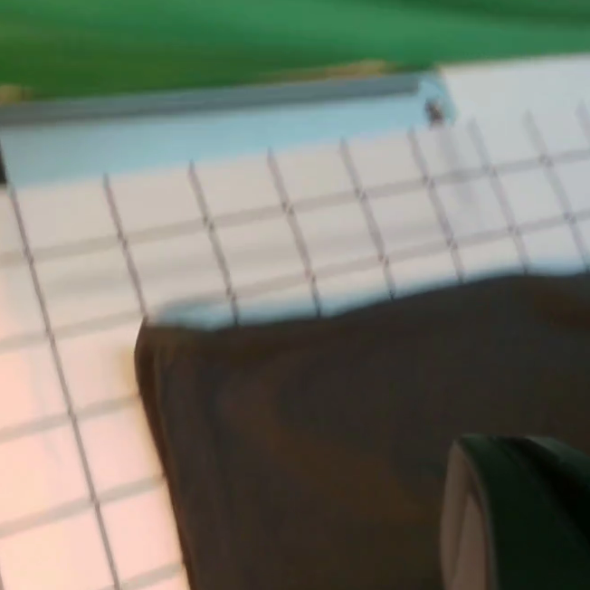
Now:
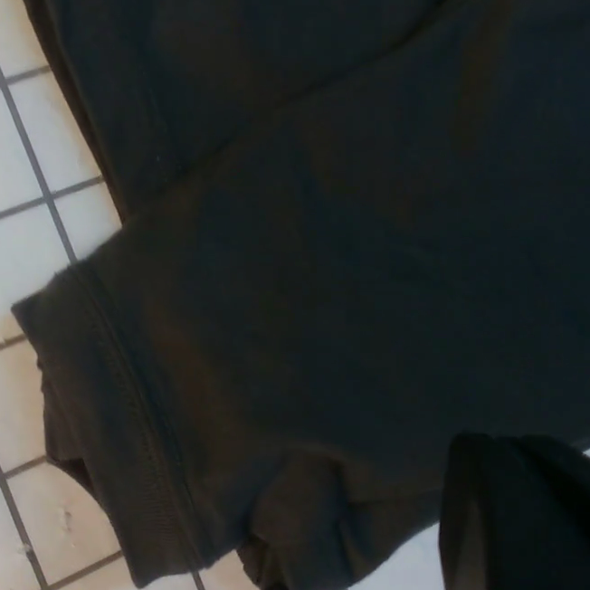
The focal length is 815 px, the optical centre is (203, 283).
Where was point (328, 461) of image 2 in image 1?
out of view
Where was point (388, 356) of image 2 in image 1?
out of view
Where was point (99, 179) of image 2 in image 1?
out of view
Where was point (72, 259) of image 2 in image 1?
out of view
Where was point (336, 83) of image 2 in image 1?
out of view
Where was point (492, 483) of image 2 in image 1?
on the gripper
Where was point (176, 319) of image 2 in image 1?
out of view
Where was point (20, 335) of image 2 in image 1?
out of view
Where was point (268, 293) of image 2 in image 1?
out of view
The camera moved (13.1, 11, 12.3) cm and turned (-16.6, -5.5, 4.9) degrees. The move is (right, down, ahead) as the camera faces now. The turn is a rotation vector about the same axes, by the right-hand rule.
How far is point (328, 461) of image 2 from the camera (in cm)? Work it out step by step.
In image 1: out of view, so can't triangulate
Depth ≈ 23.3 cm
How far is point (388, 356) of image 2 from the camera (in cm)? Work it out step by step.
In image 1: out of view, so can't triangulate
Depth ≈ 24.2 cm
